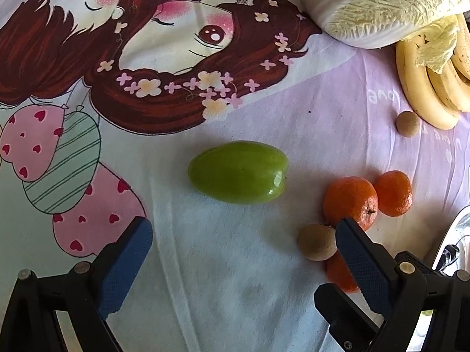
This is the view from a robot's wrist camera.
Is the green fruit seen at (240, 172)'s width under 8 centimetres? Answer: yes
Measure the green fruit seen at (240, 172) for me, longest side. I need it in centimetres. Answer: 5.2 centimetres
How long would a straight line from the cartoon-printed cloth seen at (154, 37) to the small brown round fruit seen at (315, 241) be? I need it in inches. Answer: 7.1 inches
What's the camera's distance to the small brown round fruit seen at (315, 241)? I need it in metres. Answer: 0.129 metres
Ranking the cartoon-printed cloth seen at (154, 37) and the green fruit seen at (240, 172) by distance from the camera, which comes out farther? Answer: the cartoon-printed cloth
